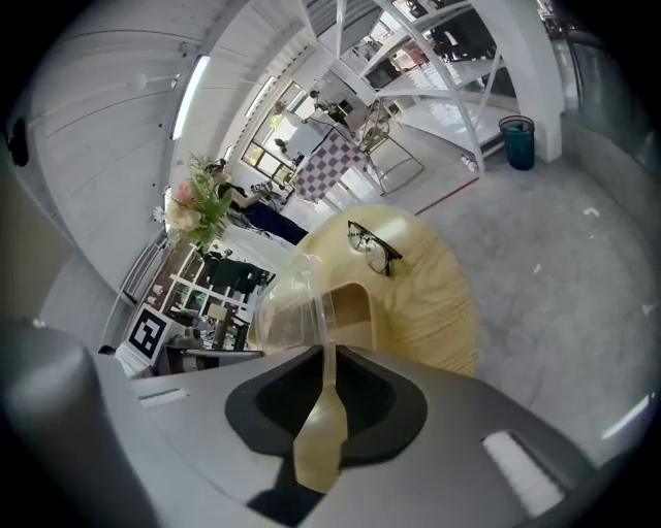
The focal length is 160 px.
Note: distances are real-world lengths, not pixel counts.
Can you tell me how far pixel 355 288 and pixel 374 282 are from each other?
3.9 centimetres

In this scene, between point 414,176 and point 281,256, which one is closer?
point 281,256

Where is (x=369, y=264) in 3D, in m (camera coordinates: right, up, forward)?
(0.059, 0.006, 0.234)

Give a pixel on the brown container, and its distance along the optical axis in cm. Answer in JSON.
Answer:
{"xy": [353, 306], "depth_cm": 20.7}

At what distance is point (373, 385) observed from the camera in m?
0.08

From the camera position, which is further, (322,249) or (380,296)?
(322,249)

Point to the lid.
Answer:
(289, 308)

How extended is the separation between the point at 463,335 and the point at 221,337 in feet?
7.28

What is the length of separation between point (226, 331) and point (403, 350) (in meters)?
2.18

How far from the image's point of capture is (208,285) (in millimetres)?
3268

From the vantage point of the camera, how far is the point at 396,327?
0.16m

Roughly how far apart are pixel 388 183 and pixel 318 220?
4.193 ft

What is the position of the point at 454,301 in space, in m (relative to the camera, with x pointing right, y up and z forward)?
(0.121, -0.032, 0.126)

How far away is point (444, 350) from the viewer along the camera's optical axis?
0.12 m

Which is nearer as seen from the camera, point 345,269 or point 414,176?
point 345,269

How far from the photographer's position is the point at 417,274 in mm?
168

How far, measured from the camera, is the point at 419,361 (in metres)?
0.13

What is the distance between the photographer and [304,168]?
1.29 metres

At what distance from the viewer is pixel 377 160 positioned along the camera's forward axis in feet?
6.05
